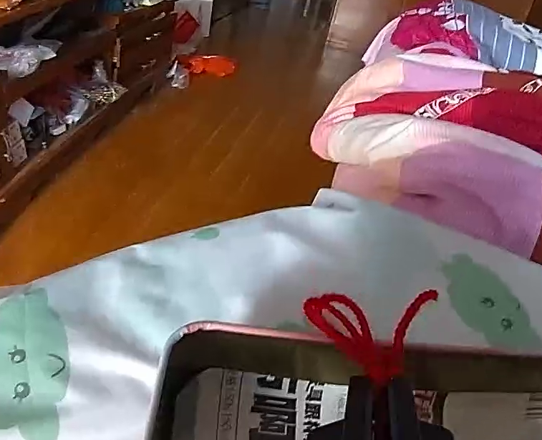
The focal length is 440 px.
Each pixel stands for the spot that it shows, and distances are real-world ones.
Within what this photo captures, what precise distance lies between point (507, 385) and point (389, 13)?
2812 millimetres

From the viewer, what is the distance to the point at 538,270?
0.718 feet

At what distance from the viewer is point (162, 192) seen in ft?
4.12

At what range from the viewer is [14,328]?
0.501 feet

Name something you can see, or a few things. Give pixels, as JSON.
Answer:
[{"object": "red cord", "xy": [363, 320]}]

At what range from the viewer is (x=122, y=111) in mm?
1522

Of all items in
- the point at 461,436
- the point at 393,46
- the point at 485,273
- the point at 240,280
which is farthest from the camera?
the point at 393,46

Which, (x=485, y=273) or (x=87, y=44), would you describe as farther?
(x=87, y=44)

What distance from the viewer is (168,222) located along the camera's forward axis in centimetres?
116.0

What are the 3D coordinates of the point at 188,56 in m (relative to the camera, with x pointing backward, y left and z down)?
(-2.086, 0.441, -0.818)

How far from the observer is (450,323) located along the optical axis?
18.0 cm

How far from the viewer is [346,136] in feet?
2.03

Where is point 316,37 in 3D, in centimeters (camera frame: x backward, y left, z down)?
(-289.1, -25.8, -127.9)

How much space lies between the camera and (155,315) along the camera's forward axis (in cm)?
17.1

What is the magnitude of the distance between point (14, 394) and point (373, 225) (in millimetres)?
184

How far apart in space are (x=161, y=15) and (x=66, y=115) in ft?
1.89

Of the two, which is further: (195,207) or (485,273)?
(195,207)

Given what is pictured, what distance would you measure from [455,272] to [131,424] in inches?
6.47
